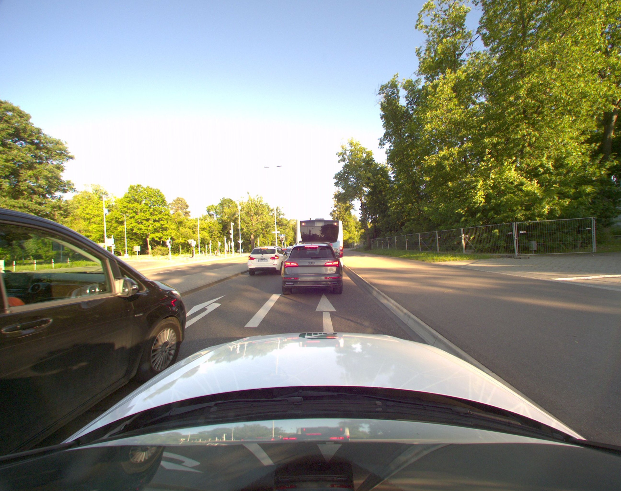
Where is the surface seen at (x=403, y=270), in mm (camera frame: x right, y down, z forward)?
(4184, 1223, 10963)

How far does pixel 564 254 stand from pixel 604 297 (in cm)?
1199

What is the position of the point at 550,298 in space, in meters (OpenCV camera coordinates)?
(4.99, 1.13, 4.92)

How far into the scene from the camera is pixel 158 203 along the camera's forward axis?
222ft

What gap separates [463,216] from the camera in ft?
56.6

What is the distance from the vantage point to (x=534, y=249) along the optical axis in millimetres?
14299

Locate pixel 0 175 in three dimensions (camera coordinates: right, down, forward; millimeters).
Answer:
(-29207, -6302, 21585)

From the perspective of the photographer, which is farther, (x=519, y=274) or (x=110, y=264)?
(x=519, y=274)

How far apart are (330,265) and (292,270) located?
1112 mm

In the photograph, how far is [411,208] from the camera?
1150 inches

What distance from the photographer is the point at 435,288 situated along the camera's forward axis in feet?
21.9

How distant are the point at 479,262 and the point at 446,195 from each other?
9.71m

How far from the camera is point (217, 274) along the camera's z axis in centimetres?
1207

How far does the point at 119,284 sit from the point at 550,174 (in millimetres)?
20155

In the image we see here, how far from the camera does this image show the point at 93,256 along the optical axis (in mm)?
2098

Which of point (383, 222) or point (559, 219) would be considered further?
point (383, 222)

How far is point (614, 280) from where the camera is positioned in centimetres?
620

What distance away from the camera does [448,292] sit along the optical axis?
19.5 feet

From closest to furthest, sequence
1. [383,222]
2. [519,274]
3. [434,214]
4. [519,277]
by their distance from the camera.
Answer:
[519,277] → [519,274] → [434,214] → [383,222]

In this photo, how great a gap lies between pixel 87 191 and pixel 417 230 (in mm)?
91115

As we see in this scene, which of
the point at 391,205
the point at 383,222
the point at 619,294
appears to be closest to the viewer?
the point at 619,294

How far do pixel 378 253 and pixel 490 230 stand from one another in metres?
12.2

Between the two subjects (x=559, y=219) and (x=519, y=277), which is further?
(x=559, y=219)
